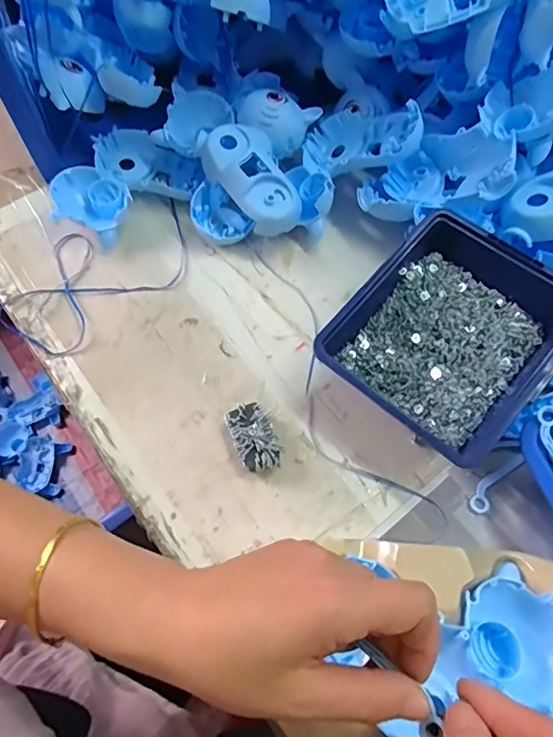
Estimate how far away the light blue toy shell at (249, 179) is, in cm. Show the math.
Edge pixels: (218, 126), (278, 234)
True size ≈ 11.7 cm
Apparent size = sqrt((278 - 218)^2 + (234 - 126)^2) = 124 px
Focal length ≈ 490 px
Depth = focal length * true size / apparent size = 490 * 11.7 / 124 = 46.2 cm
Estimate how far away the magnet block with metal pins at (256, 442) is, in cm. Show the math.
Edge pixels: (241, 404), (267, 470)
True size ≈ 5.5 cm
Apparent size = sqrt((267 - 241)^2 + (470 - 404)^2) = 71 px
Depth = focal length * true size / apparent size = 490 * 5.5 / 71 = 38.0 cm
